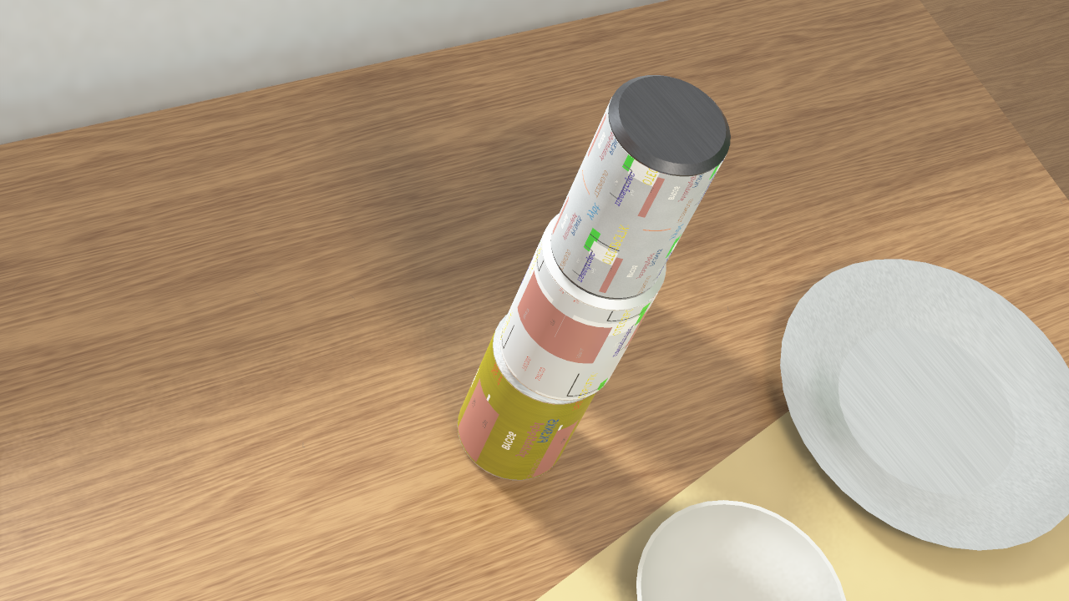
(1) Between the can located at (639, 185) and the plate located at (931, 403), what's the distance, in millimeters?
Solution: 467
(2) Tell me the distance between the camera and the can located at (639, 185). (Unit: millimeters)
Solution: 871
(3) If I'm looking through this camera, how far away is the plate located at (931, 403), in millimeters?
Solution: 1250
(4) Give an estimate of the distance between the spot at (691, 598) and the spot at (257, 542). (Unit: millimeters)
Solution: 282
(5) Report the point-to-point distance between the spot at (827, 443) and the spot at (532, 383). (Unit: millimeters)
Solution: 267
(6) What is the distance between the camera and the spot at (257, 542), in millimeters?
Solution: 1060
